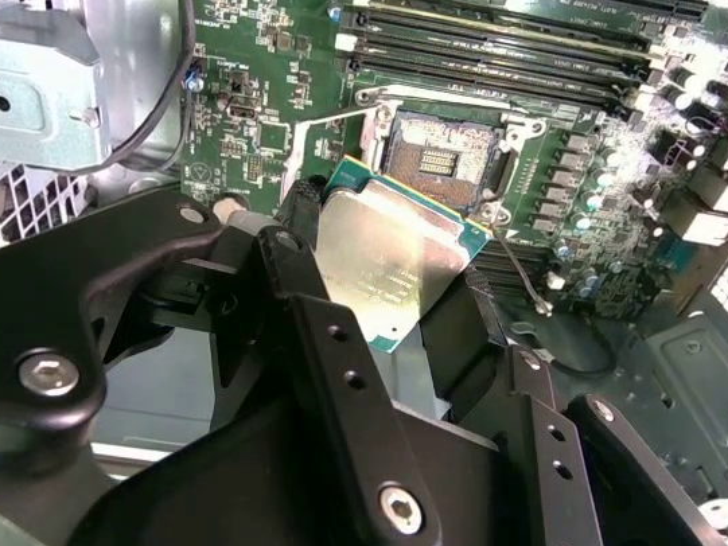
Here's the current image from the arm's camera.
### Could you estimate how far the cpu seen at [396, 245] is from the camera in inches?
5.8 inches.

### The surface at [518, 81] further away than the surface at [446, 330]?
Yes.

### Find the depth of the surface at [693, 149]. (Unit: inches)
11.3 inches.

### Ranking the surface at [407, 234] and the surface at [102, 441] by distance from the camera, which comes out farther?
The surface at [102, 441].

